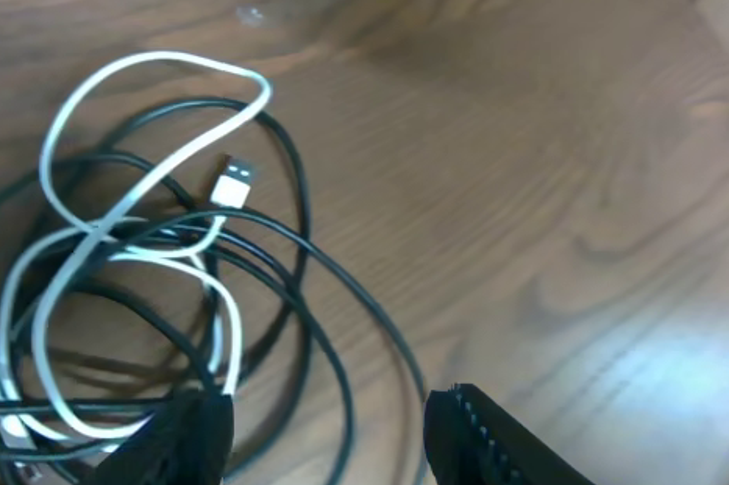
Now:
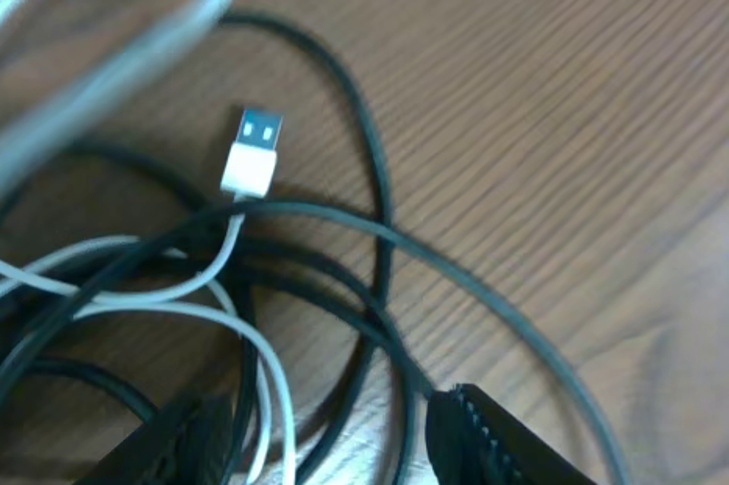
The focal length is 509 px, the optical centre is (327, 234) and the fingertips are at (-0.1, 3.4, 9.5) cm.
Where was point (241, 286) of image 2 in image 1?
[212, 260]
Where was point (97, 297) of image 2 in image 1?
[127, 248]
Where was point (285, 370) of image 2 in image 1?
[240, 314]
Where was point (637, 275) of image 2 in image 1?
[450, 302]
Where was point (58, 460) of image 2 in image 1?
[77, 352]
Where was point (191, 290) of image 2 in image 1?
[184, 255]
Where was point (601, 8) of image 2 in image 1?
[445, 144]
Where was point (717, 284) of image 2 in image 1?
[495, 316]
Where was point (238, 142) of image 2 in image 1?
[225, 175]
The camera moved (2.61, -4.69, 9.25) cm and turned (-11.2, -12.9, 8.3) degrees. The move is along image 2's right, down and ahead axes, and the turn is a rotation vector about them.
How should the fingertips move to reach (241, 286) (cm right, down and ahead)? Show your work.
Same point in image 1: (212, 260)
Lens distortion: small
Without the rotation = (212, 260) rotated by (11.2, 12.9, -8.3) degrees = (326, 168)
Parallax in y = 168 − 286 = -118 px
Pixels from centre = 168 − 234 = -66 px
Depth = (focal length × move down − pixels from centre × move ahead) ÷ parallax = (509 × (-4.69) − (-66) × 9.25) ÷ (-118) = (-2387.21 − (-610.5)) ÷ (-118) = -1776.71 ÷ (-118) = 15.1 cm
Right of the camera = (x − centre x) × depth ÷ focal length = (241 − 327) × 15.1 ÷ 509 = -2.6 cm
Down from the camera = (y − centre y) × depth ÷ focal length = (286 − 234) × 15.1 ÷ 509 = 1.5 cm
Offset = (right, down, depth) − fingertips = (-2.6, 1.5, 15.1) − (-0.1, 3.4, 9.5) = (-2.5, -1.9, 5.6) cm
Between the fingers? no
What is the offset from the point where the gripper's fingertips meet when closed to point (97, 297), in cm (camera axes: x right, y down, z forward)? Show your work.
Same point in image 1: (127, 248)
Lens distortion: small
Without the rotation = (127, 248) rotated by (11.2, 12.9, -8.3) degrees = (246, 169)
Parallax in x = 246 − 97 = 149 px
Pixels from centre = 246 − 327 = -81 px
Depth = (focal length × move right − pixels from centre × move ahead) ÷ parallax = (509 × 2.61 − (-81) × 9.25) ÷ 149 = (1328.49 − (-749.25)) ÷ 149 = 2077.74 ÷ 149 = 13.9 cm
Right of the camera = (x − centre x) × depth ÷ focal length = (97 − 327) × 13.9 ÷ 509 = -6.3 cm
Down from the camera = (y − centre y) × depth ÷ focal length = (297 − 234) × 13.9 ÷ 509 = 1.7 cm
Offset = (right, down, depth) − fingertips = (-6.3, 1.7, 13.9) − (-0.1, 3.4, 9.5) = (-6.2, -1.7, 4.4) cm
Between the fingers? no
